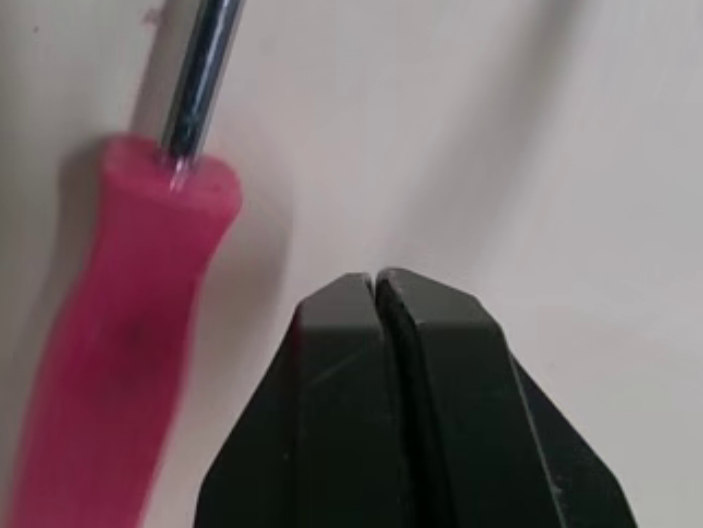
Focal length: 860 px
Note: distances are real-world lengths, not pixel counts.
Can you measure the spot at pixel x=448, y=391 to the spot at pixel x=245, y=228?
about 2.1 in

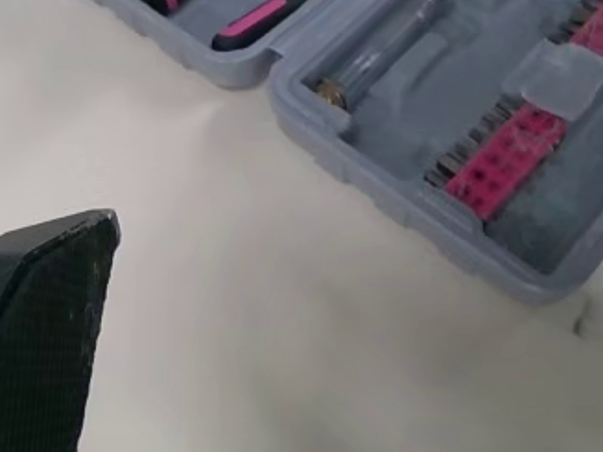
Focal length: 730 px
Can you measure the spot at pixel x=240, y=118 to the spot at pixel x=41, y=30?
about 3.6 in

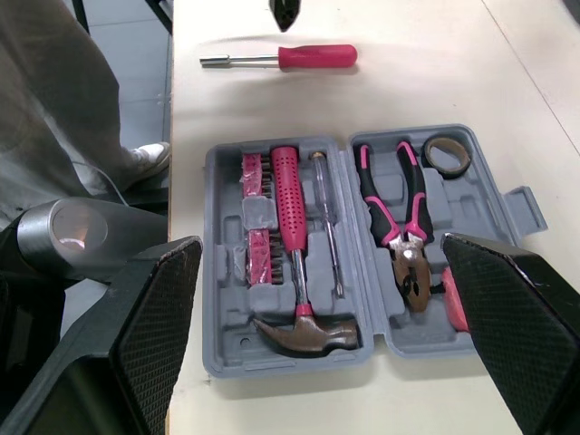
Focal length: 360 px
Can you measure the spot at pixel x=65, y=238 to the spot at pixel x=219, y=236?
about 7.6 in

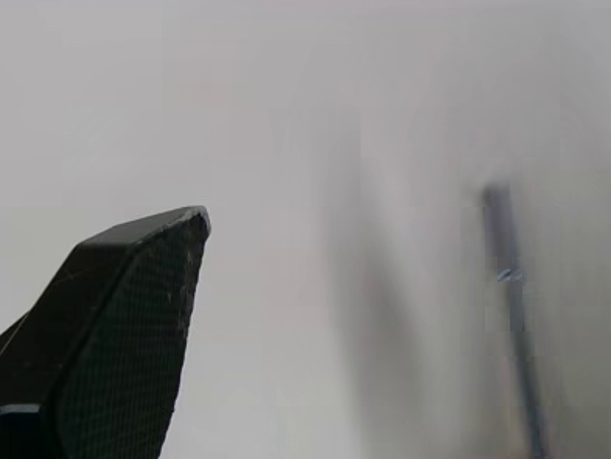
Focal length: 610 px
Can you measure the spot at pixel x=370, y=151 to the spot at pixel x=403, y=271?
about 1.8 in

